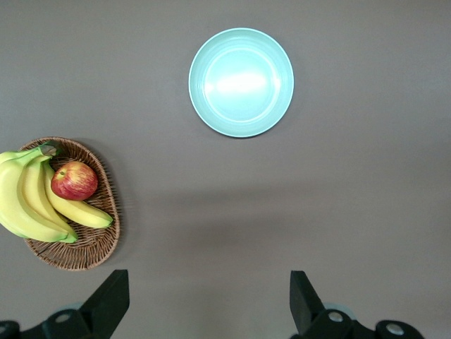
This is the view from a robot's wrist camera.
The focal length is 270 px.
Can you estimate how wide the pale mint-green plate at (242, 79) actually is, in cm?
The breadth of the pale mint-green plate at (242, 79) is about 20 centimetres.
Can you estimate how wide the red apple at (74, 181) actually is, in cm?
The breadth of the red apple at (74, 181) is about 7 centimetres.
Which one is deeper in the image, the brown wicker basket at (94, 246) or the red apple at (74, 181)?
From the camera's viewpoint, the farther of the red apple at (74, 181) and the brown wicker basket at (94, 246) is the brown wicker basket.
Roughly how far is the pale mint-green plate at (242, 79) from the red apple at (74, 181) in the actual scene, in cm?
As the crow flies, the pale mint-green plate at (242, 79) to the red apple at (74, 181) is 37 centimetres.
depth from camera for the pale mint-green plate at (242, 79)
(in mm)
The pale mint-green plate at (242, 79) lies at roughly 527 millimetres from the camera.
